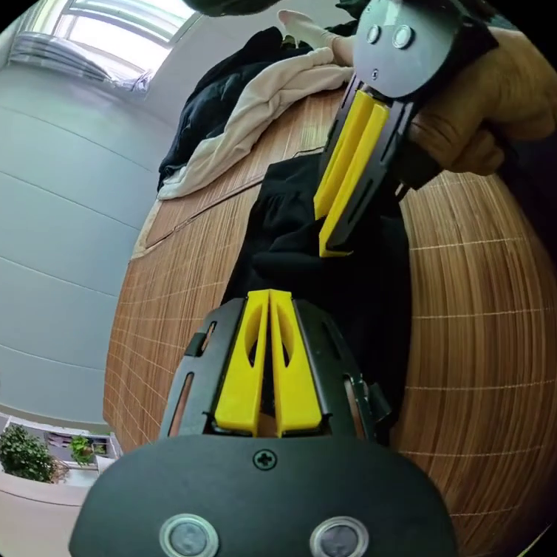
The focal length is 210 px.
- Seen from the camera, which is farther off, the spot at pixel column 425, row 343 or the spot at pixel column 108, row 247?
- The spot at pixel column 108, row 247.
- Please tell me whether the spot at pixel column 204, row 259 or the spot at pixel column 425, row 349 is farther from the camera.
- The spot at pixel column 204, row 259.
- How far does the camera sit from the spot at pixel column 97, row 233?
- 1422 mm.
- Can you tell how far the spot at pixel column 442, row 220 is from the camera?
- 204 mm.
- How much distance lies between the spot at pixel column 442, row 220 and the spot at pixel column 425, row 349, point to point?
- 152 mm.
